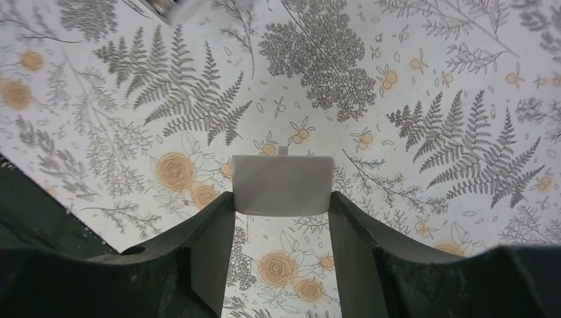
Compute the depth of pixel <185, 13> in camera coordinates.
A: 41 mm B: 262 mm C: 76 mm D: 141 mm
B
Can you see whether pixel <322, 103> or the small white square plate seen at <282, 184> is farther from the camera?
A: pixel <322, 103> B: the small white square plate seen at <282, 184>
A
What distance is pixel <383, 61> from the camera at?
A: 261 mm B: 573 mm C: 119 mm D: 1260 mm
A
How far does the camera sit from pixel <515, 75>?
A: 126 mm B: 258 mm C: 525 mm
B
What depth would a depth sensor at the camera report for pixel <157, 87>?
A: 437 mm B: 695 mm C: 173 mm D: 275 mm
D
